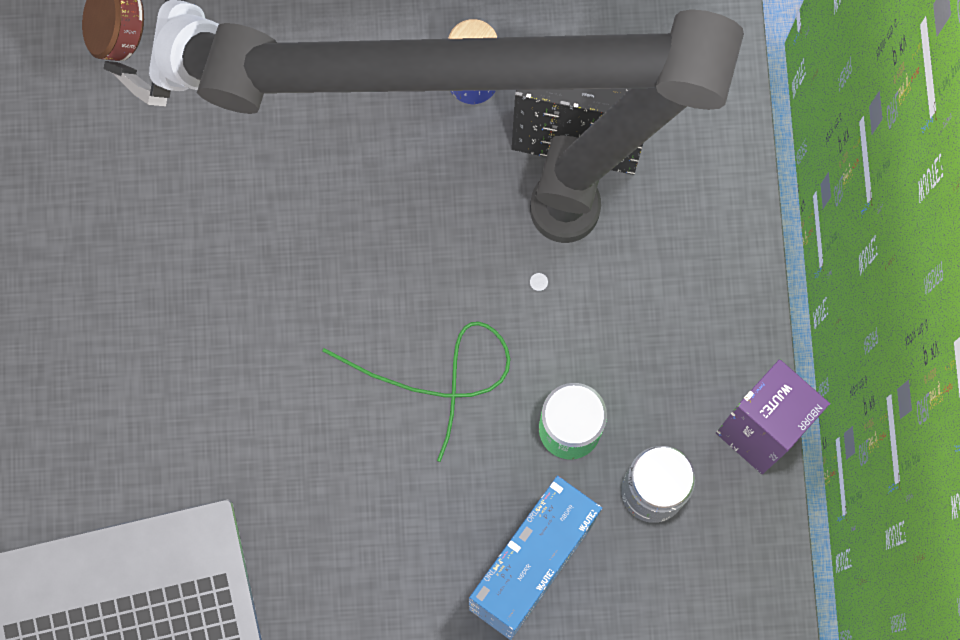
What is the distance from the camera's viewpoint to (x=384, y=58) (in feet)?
6.302

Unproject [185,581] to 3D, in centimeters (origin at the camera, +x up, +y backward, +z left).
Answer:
(-30.4, -233.9, 34.2)

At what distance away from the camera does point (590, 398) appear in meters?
2.285

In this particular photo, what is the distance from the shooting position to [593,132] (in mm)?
2100

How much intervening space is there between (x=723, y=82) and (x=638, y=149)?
54.8 cm

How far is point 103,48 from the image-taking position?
7.196ft

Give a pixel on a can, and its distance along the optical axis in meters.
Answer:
[572, 420], 2.280 meters

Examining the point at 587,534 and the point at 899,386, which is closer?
the point at 587,534

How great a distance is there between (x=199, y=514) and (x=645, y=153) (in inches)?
27.19

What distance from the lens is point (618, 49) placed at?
1832mm

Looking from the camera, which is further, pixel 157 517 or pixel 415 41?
pixel 157 517

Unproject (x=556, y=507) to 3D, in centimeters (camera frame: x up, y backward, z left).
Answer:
(-20.1, -216.1, -8.2)

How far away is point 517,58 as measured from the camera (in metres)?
1.868

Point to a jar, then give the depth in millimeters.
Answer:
(658,484), 2239 millimeters

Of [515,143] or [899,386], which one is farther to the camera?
[899,386]

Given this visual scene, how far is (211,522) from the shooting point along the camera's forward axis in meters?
2.353

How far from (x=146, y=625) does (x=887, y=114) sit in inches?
45.09

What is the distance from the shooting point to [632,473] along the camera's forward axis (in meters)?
2.244

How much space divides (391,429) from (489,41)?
25.38 inches
